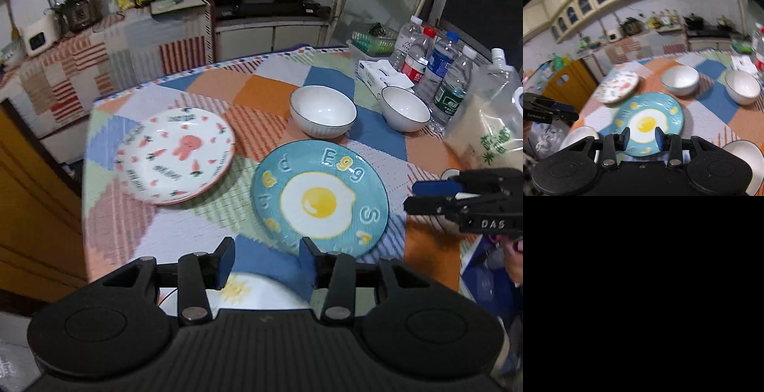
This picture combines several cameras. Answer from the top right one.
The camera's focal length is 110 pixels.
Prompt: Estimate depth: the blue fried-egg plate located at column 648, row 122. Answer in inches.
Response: 12.1 in

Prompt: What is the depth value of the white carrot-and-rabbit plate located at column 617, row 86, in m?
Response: 0.500 m

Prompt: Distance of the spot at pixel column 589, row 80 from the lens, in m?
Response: 0.711 m

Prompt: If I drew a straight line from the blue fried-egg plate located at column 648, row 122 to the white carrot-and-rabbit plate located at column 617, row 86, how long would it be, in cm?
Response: 26.6 cm

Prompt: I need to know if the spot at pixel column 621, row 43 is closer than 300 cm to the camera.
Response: yes

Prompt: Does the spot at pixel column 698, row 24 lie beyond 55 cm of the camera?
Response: yes

